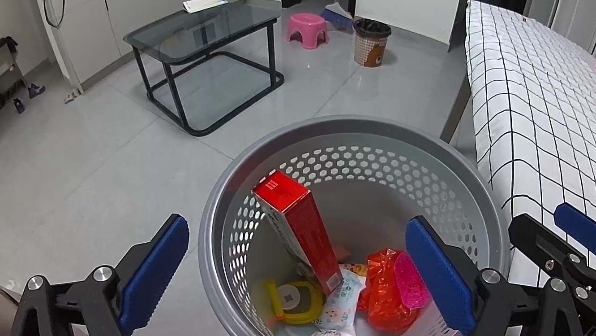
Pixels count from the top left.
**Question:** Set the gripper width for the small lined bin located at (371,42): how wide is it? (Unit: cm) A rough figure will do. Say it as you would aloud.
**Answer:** twenty-one centimetres

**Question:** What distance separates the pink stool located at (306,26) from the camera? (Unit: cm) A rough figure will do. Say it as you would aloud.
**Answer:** one hundred eighty-eight centimetres

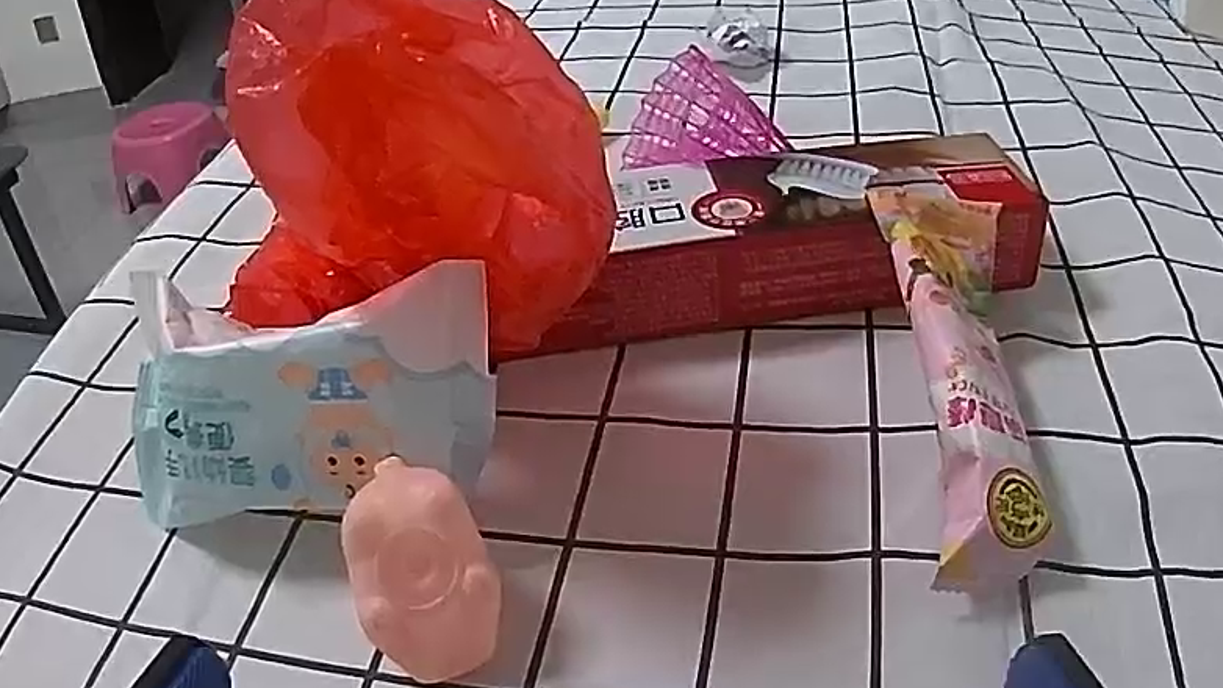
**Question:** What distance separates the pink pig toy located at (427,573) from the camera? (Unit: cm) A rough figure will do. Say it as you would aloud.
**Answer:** twenty-one centimetres

